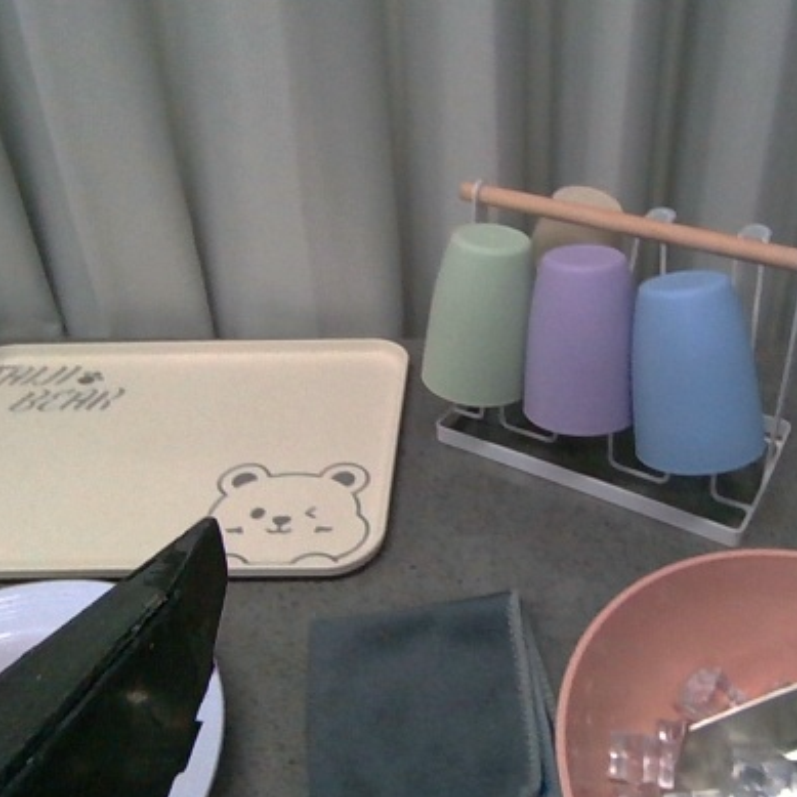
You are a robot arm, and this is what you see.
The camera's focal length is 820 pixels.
Question: What move in the plane perpendicular to the gripper's axis makes the tool tip face the pink bowl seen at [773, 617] head-on? I need it in cm.
Answer: right: 12.7, down: 22.4

Question: In gripper-forward terms, how far away is the pink bowl from the tips? I need it in cm.
Answer: 19.0

Question: For the grey cloth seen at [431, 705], what's the left/right correction for the gripper? I need it in cm.
Answer: left: 3.3

Question: How far is the grey cloth displaced vertically from the end effector's aim, in the end effector frame? I need it in cm.
Answer: down: 28.5

Question: Estimate the camera's range to the grey cloth. I need it in cm.
Answer: 40.6

